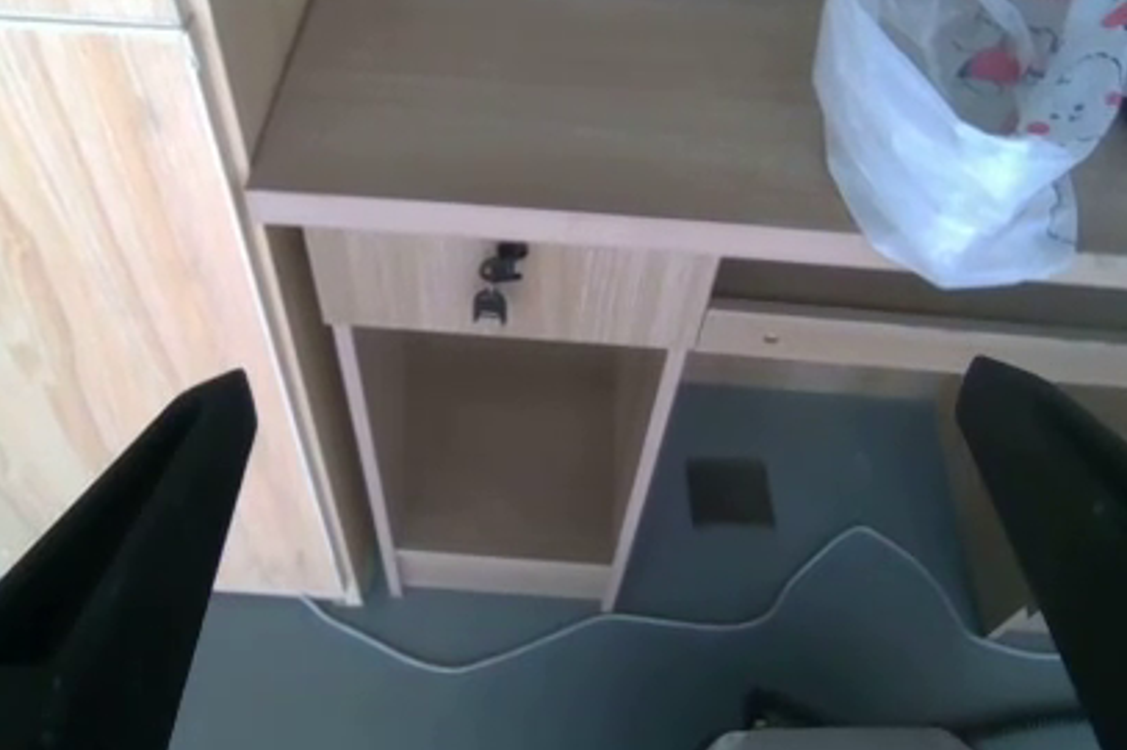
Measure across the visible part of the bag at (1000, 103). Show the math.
Actual span: about 19.2 cm
Edges: (821, 103), (1117, 103)
Span in pixels = 1117 - 821 = 296 px
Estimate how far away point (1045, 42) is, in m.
0.66
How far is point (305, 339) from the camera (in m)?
0.76
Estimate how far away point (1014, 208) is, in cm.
53.3
